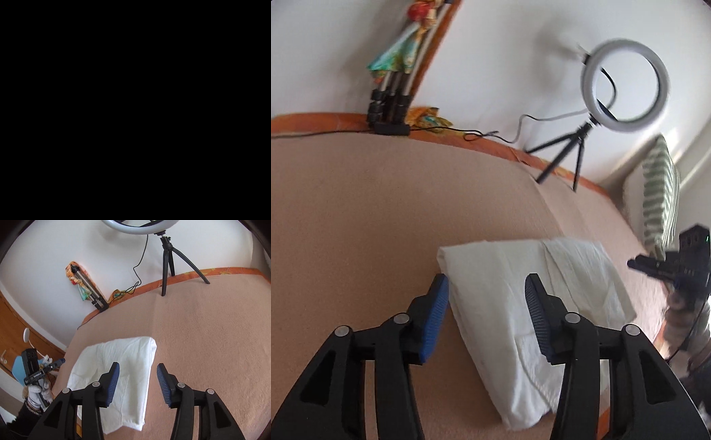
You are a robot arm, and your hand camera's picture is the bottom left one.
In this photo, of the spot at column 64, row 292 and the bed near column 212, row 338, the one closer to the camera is the bed near column 212, row 338.
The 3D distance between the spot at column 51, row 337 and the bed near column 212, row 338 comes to 1.98 m.
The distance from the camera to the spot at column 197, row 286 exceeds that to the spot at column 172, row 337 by 0.05 m.
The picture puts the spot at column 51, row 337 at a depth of 1.35 m.
